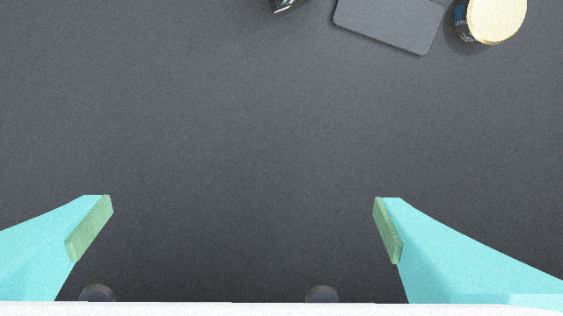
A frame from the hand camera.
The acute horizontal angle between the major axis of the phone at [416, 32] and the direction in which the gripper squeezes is 17 deg.
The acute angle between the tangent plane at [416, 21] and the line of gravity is 90 deg.
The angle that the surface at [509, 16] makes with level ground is 0 deg.
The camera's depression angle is 73 deg.
